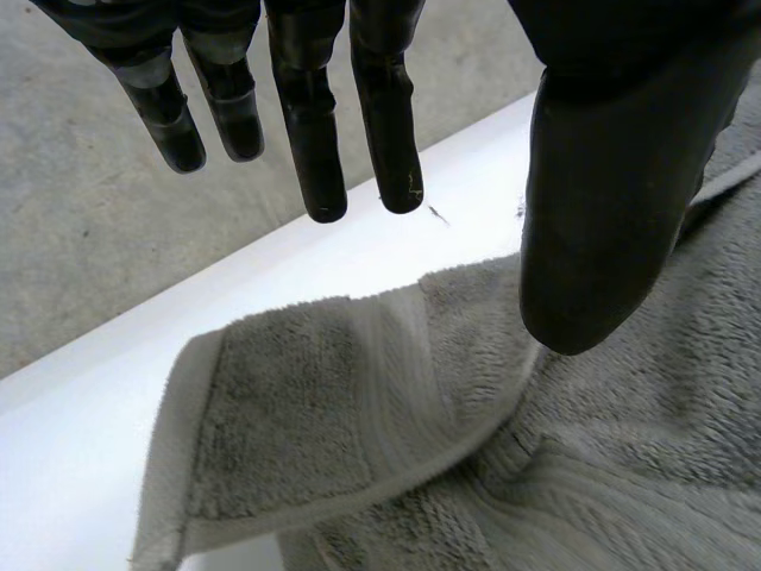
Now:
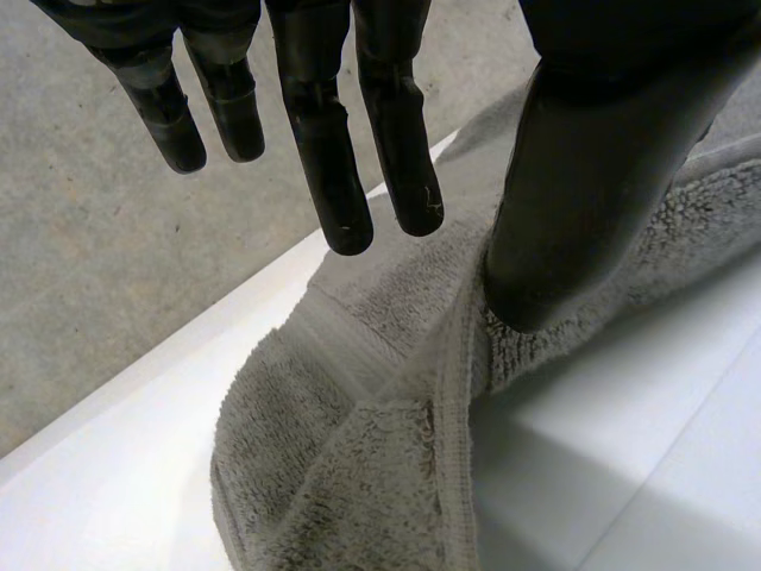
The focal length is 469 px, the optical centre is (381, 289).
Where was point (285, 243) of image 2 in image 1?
[204, 260]
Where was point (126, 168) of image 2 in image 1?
[34, 165]
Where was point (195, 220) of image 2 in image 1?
[107, 227]
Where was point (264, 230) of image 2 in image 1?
[182, 244]
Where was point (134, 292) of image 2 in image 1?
[29, 296]
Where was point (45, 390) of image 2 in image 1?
out of view
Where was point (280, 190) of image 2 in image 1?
[204, 206]
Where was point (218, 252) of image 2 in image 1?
[129, 263]
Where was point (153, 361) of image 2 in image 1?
[38, 373]
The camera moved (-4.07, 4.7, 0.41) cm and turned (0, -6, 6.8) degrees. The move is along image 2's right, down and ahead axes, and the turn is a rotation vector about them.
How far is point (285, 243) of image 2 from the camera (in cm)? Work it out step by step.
In image 1: (204, 260)
Lens distortion: small
Without the rotation = (204, 260) rotated by (0, 6, -6.8) degrees = (256, 279)
Parallax in y = 279 − 243 = 36 px
Pixels from centre = 279 − 289 = -10 px
Depth = (focal length × move down − pixels from centre × move ahead) / parallax = (469 × 4.7 − (-10) × 0.41) / 36 = (2204.3 − (-4.1)) / 36 = 2208.4 / 36 = 61.3 cm
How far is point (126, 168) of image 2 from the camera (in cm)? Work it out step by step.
In image 1: (34, 165)
Lens distortion: small
Without the rotation = (34, 165) rotated by (0, 6, -6.8) degrees = (94, 210)
Parallax in y = 210 − 168 = 42 px
Pixels from centre = 210 − 289 = -79 px
Depth = (focal length × move down − pixels from centre × move ahead) / parallax = (469 × 4.7 − (-79) × 0.41) / 42 = (2204.3 − (-32.39)) / 42 = 2236.69 / 42 = 53.3 cm
